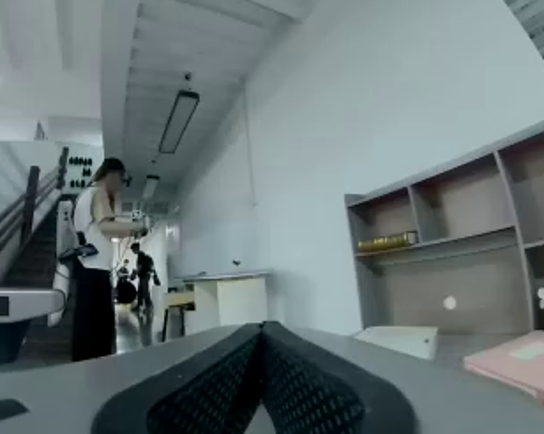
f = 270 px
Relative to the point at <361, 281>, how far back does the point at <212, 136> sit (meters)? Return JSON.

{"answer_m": 2.14}

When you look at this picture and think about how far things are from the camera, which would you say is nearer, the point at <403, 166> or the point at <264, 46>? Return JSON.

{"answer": "point at <403, 166>"}

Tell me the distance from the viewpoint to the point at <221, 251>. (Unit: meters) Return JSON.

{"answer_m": 2.78}

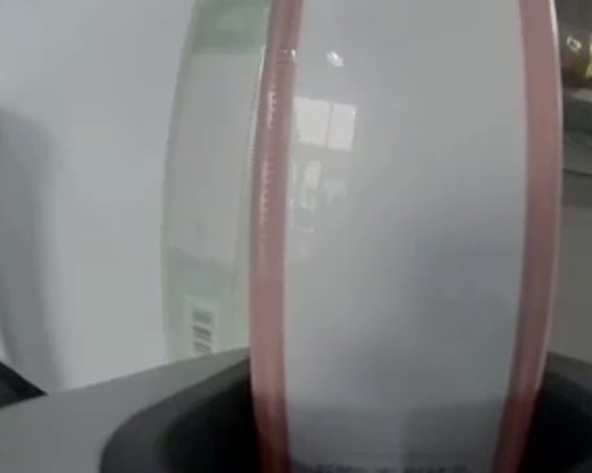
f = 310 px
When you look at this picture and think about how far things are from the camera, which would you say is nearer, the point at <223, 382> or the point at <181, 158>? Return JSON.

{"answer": "point at <223, 382>"}

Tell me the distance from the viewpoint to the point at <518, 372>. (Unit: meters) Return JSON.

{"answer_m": 0.07}

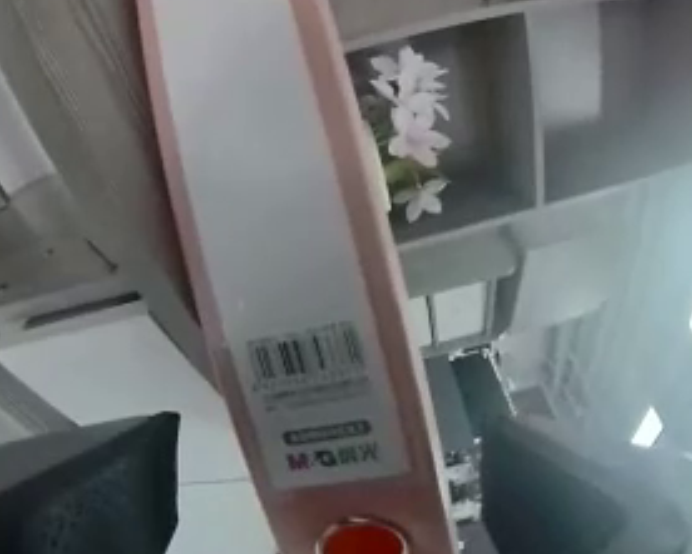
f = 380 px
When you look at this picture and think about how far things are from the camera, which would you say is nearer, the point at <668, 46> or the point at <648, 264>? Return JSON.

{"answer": "point at <668, 46>"}

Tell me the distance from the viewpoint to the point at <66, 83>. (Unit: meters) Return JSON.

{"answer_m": 0.07}

